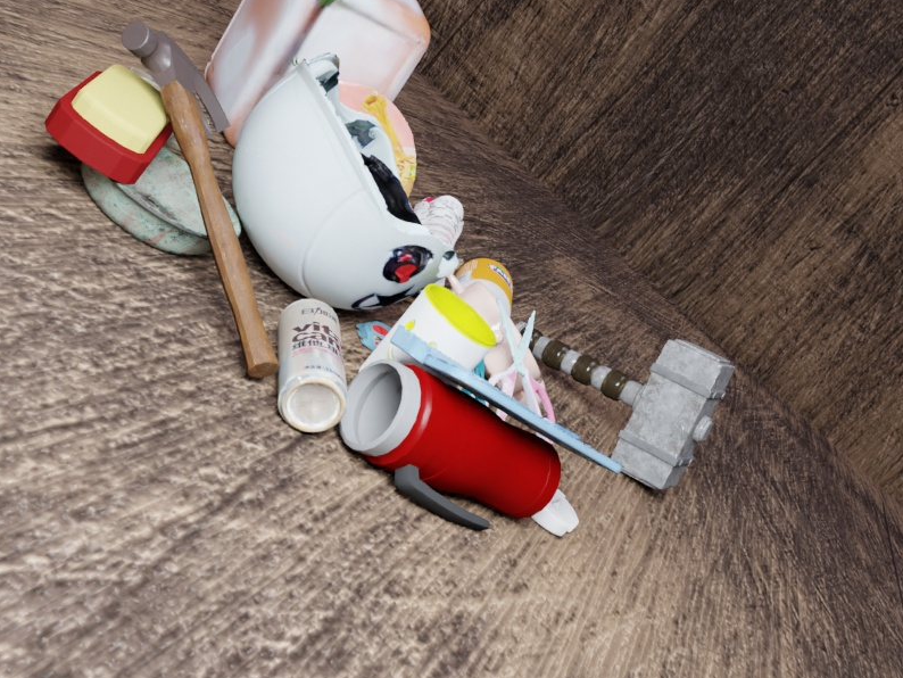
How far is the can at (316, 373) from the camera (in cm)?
83.9
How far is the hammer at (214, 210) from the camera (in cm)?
85.3
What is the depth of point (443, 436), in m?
0.825
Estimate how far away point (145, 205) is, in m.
0.889
